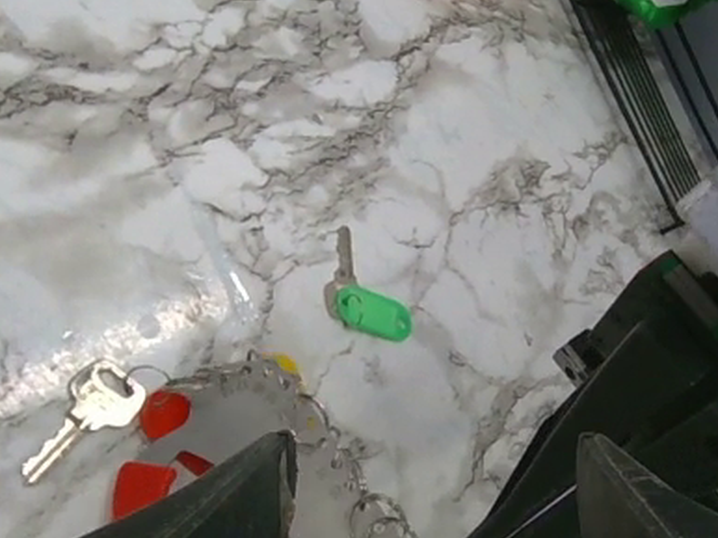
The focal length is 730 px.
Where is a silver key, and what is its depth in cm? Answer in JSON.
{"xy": [101, 404], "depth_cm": 27.4}
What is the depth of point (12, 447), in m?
0.249
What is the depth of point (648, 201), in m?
0.639
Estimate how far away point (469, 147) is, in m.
0.481
